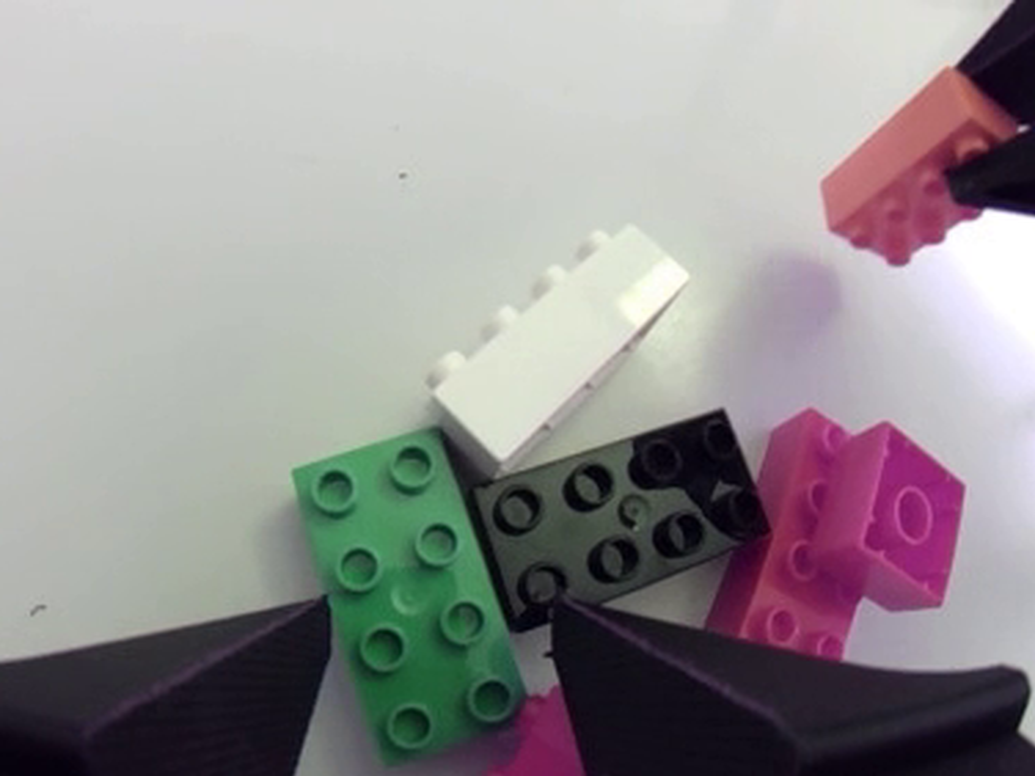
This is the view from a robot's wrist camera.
the green brick aperture needed:
3.1 cm.
the green brick estimated length:
6.1 cm.
the green brick distance to camera:
12.3 cm.
